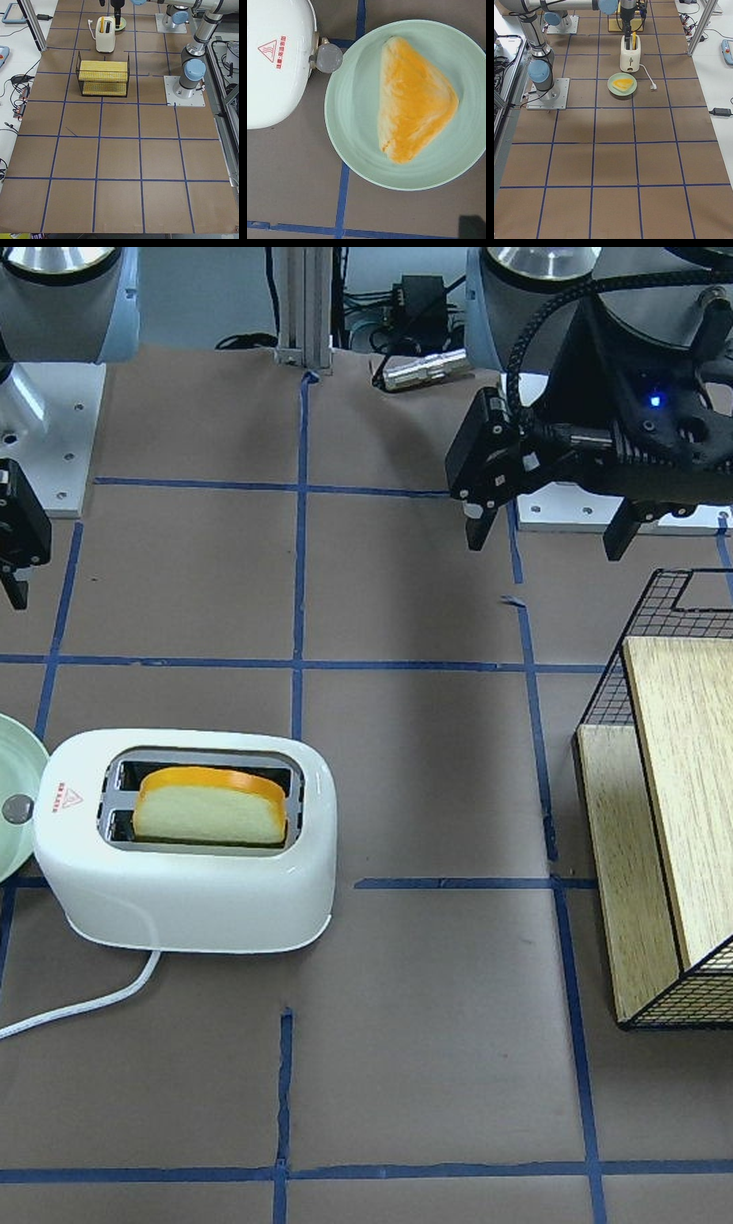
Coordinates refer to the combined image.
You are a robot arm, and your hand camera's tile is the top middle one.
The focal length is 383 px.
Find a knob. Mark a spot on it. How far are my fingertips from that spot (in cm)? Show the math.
Where the fingertips would meet: at (339, 225), depth ≈ 16.0 cm
Knob: at (329, 58), depth ≈ 31.3 cm
Ahead = object depth - fingertip depth = 31.3 - 16.0 = 15.3 cm
Right of the fingertips ≈ 0.3 cm
Down from the fingertips ≈ -8.1 cm
Total distance = √(ahead² + right² + down²) = √(15.3² + 0.3² + (-8.1)²) = 17.3 cm
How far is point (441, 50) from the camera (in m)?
0.432
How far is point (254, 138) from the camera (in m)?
0.466
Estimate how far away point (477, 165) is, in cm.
46.6
